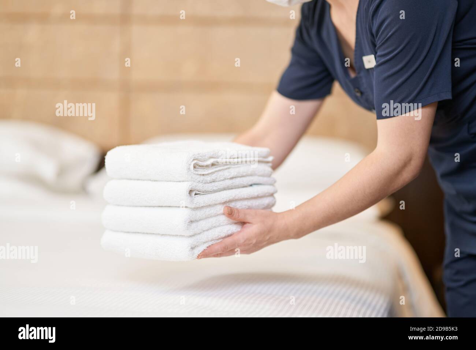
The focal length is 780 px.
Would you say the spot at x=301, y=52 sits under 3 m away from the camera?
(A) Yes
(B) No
A

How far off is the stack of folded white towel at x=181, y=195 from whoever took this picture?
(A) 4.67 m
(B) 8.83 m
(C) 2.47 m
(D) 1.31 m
D

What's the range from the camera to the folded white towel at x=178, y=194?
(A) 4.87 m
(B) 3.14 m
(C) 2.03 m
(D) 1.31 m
D

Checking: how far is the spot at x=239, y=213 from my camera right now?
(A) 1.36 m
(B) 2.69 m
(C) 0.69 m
A

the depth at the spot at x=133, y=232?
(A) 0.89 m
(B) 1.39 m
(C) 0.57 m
B

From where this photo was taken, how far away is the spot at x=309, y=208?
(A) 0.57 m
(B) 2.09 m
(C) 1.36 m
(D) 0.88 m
C

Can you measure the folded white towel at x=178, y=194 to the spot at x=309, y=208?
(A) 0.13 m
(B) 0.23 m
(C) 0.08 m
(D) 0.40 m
B

